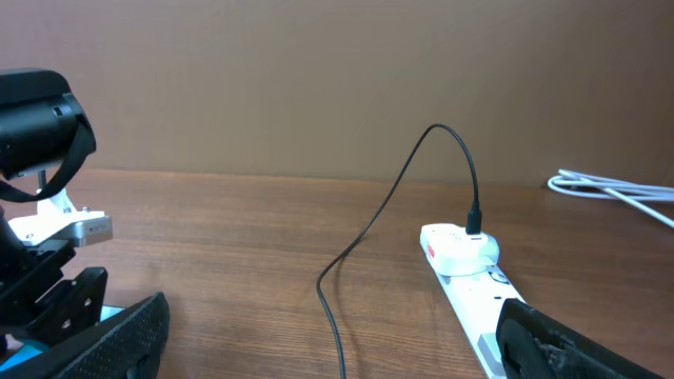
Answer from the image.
**Which is more close to camera, the point at (x=472, y=252) or the point at (x=180, y=83)?
[1] the point at (x=180, y=83)
[2] the point at (x=472, y=252)**
[2]

**I'd like the distance from the camera to the point at (x=472, y=59).
[1] 54.0 cm
[2] 25.5 cm**
[1]

**Is the distance from the camera to the point at (x=311, y=267) smaller than the distance from the camera to the point at (x=256, y=78)?
[1] Yes
[2] No**
[1]

**Camera-to-point at (x=548, y=208) range?
[1] 75.6 cm
[2] 53.7 cm**
[2]

**How far does the camera sit from the point at (x=454, y=216)?
[1] 29.7 cm
[2] 51.8 cm**
[2]

